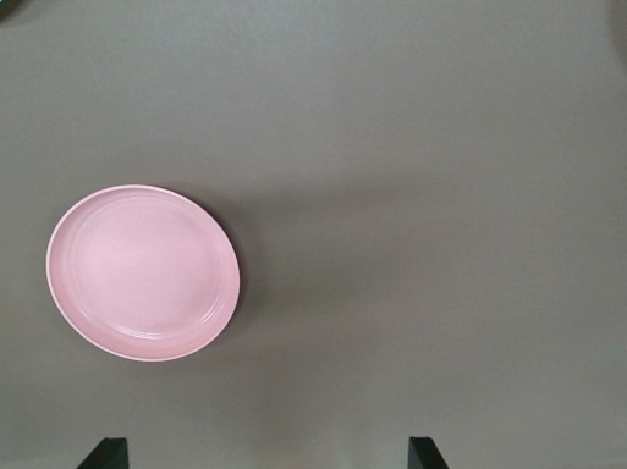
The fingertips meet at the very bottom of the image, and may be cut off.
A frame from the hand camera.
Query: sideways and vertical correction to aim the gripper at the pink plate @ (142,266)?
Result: Jog 160 mm to the left and 34 mm up.
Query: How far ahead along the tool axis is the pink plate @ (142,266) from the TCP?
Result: 350 mm along the approach axis.
